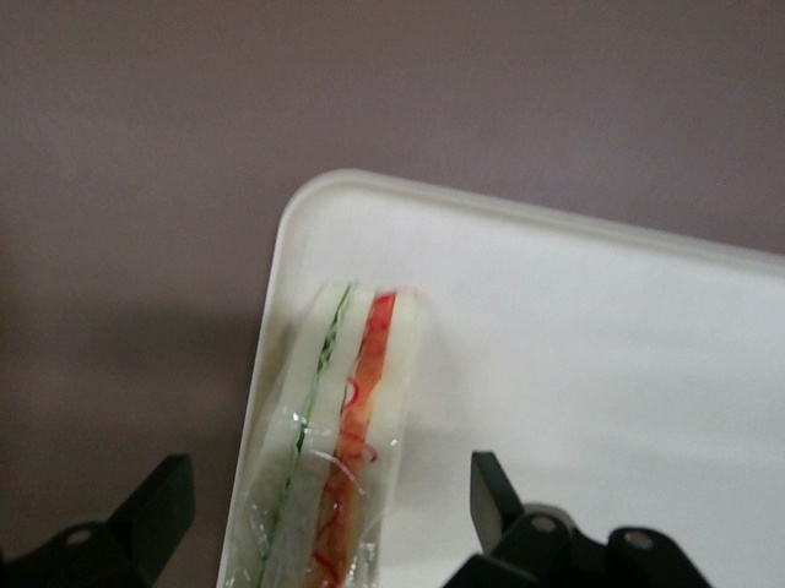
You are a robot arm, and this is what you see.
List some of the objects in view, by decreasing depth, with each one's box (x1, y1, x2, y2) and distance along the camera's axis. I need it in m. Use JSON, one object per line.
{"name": "white plastic tray", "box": [245, 172, 785, 588], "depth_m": 0.247}
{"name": "wrapped sandwich", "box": [226, 284, 417, 588], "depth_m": 0.192}

